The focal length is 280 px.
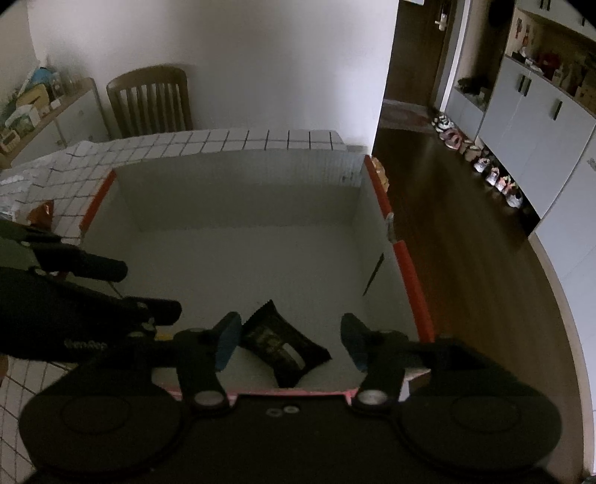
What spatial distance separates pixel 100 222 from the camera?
0.23 m

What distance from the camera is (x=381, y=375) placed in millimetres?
67

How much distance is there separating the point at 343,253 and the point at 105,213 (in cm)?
26.4

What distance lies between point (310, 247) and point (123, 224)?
221mm

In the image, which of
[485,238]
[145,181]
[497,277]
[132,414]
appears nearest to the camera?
[132,414]

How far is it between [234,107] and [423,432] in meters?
1.22

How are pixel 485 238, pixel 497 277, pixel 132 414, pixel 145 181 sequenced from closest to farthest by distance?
pixel 132 414 < pixel 145 181 < pixel 497 277 < pixel 485 238

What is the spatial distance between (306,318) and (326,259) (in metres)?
0.07

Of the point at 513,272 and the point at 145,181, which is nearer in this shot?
the point at 145,181

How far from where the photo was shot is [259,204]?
306 millimetres

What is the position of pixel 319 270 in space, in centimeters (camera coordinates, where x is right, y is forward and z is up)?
(2.9, 29.9, -1.8)

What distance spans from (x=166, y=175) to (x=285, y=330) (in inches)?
7.82

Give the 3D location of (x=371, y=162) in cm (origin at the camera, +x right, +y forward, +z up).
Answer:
(7.6, 25.3, 8.8)

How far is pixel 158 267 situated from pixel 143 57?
1066mm

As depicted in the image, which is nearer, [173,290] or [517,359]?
[173,290]

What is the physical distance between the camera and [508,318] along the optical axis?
102.0cm

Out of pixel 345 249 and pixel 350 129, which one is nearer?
pixel 345 249

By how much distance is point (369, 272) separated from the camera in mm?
258

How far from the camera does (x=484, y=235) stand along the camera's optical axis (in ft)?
4.42

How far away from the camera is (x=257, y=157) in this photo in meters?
0.26

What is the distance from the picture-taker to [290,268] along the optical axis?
11.84 inches

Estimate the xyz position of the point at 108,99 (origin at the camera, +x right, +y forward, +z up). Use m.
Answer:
(-0.845, 0.919, 0.707)

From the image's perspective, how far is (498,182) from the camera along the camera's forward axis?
5.199ft
